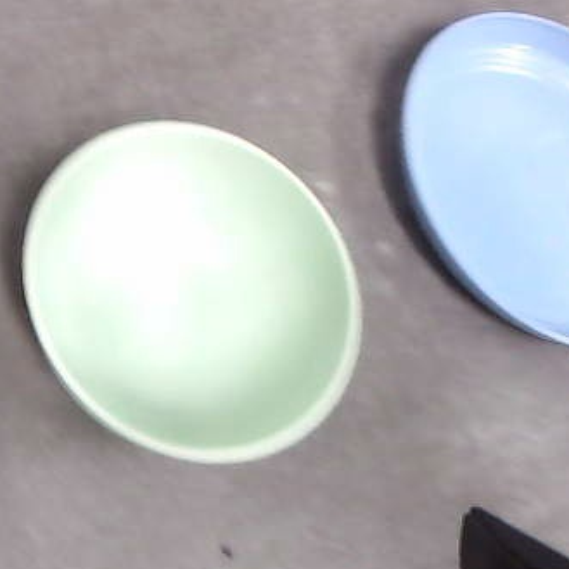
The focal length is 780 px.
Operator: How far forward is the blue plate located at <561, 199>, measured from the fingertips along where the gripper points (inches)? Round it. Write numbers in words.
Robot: fourteen inches
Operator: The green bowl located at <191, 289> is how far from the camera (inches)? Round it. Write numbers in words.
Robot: fourteen inches
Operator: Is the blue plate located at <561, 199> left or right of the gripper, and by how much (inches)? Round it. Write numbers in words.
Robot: right by eight inches
